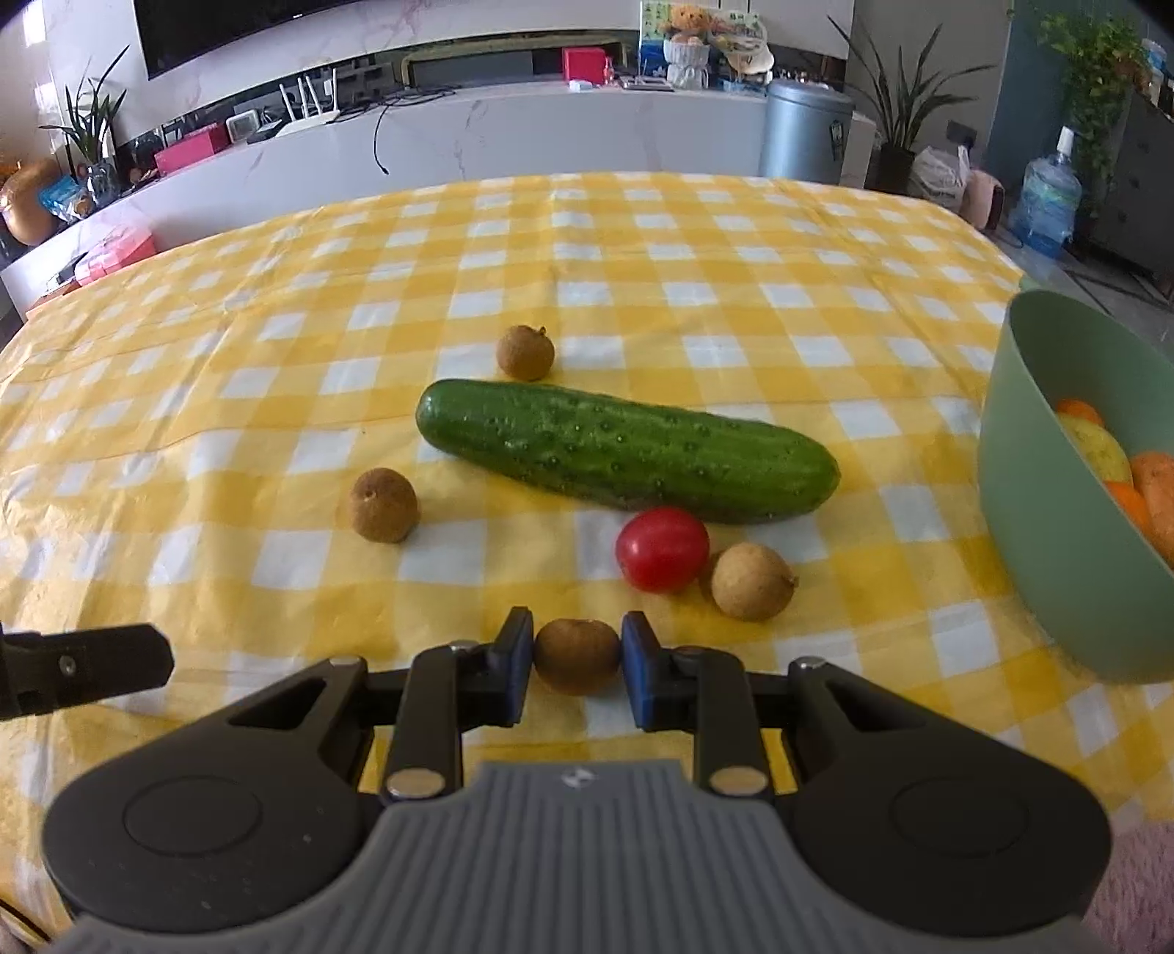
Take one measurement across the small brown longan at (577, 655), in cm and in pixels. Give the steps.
True size: about 1.8 cm
Edges: (577, 618), (577, 695)
Size in pixels = 695 - 618 = 77 px
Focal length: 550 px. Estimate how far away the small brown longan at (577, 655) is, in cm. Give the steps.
Distance = focal length * true size / size in pixels = 550 * 1.8 / 77 = 12.9 cm
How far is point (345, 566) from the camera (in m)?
0.188
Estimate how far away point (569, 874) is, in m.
0.042
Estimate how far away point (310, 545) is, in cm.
19.4
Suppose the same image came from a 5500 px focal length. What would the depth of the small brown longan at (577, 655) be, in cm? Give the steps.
Distance = focal length * true size / size in pixels = 5500 * 1.8 / 77 = 128.6 cm
